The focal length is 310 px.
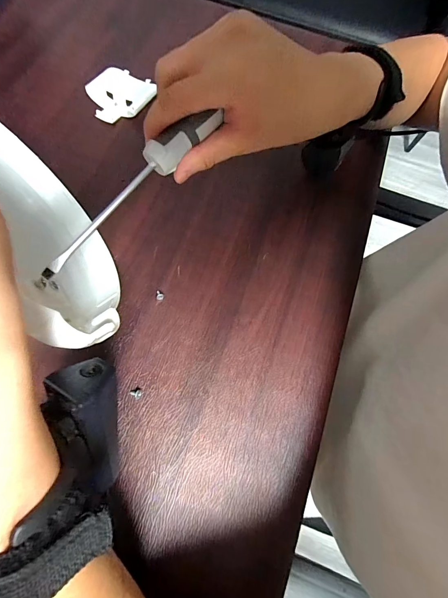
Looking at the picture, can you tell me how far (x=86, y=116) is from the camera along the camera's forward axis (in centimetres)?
35.7

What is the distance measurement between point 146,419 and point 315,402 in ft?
0.495

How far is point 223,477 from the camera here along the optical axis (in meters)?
0.270

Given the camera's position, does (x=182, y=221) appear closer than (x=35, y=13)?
Yes

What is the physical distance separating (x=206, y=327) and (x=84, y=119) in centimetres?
29.8

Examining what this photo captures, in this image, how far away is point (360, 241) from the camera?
13.68 inches

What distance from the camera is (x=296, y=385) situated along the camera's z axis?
11.54 inches

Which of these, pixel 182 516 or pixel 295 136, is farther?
pixel 182 516

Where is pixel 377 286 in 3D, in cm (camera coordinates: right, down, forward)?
(15.9, -1.5, 33.1)

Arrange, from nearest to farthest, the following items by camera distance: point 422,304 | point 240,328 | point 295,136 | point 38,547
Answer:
1. point 38,547
2. point 295,136
3. point 422,304
4. point 240,328

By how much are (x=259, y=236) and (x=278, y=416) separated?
0.584ft

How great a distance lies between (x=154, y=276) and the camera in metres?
0.312

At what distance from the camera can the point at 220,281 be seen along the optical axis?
31.7 centimetres

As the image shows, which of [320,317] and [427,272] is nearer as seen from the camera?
[427,272]

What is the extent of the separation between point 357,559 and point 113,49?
598 millimetres

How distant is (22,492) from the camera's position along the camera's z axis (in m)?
0.109

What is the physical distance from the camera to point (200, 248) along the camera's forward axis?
0.326 meters

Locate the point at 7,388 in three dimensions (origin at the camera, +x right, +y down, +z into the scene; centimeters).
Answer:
(-7.3, 3.0, 10.3)

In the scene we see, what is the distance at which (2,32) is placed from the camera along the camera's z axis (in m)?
0.382

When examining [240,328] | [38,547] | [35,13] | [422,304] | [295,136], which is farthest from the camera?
[35,13]

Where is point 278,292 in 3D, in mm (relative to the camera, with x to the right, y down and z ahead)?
(55, -8, 319)

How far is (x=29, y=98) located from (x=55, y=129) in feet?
0.207

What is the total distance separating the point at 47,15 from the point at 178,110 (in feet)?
1.423
